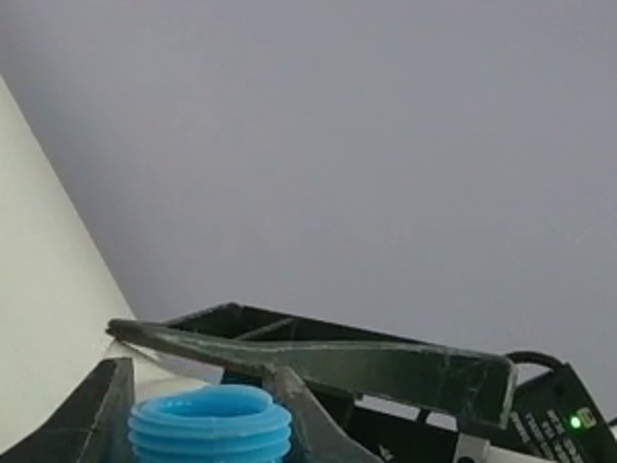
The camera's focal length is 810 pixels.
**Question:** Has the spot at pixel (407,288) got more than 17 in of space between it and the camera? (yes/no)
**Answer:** yes

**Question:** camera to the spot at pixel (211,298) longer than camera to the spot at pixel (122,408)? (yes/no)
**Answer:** yes

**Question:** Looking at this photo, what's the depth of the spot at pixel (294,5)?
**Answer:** 32.6 in

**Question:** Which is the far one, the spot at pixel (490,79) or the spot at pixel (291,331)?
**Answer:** the spot at pixel (490,79)

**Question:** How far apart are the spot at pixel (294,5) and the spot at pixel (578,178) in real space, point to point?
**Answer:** 12.7 in

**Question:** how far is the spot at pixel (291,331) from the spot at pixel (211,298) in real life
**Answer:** 23.3 in

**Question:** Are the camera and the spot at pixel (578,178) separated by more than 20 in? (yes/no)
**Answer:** yes

